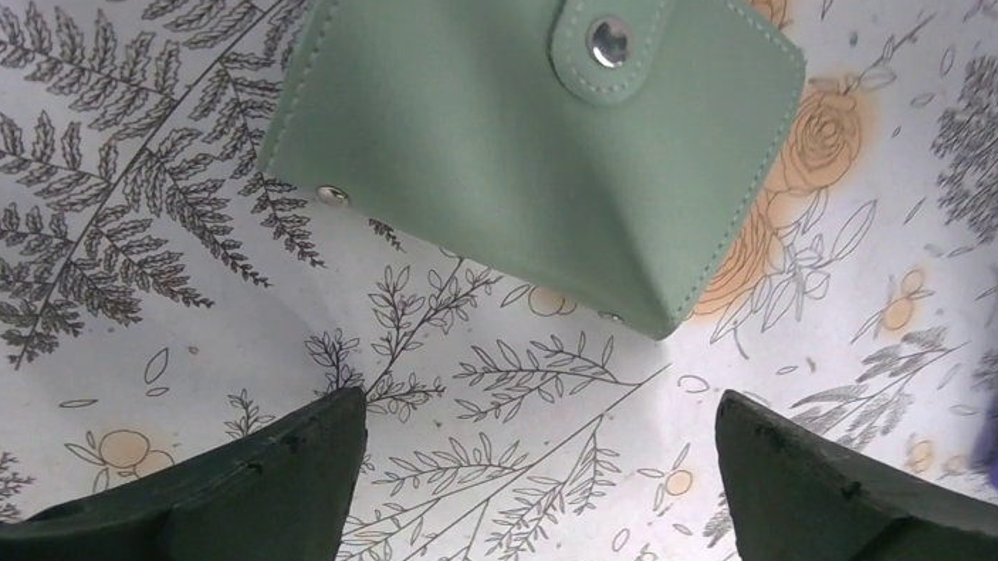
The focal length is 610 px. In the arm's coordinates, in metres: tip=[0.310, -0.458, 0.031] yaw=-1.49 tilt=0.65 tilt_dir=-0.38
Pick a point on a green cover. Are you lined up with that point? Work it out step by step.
Green cover: pixel (572, 169)
Spot straight below the gripper: (517, 380)
Error right in the picture ≈ 0.009 m
Error up in the picture ≈ 0.055 m
Picture right, in the arm's axes = (cos(yaw), sin(yaw)) = (cos(-1.49), sin(-1.49)) = (0.081, -0.997)
Picture up, in the arm's axes = (-sin(yaw), cos(yaw)) = (0.997, 0.081)
Move = error right * picture right + error up * picture up = 0.009 * (0.081, -0.997) + 0.055 * (0.997, 0.081) = (0.056, -0.005) m
New position = tip + move = (0.310, -0.458) + (0.056, -0.005) = (0.366, -0.463) m
Length of the move = sqrt(0.056^2 + (-0.005)^2) = 0.056 m
Lined up (within 0.02 m)? 0.056 >= 0.02, so no
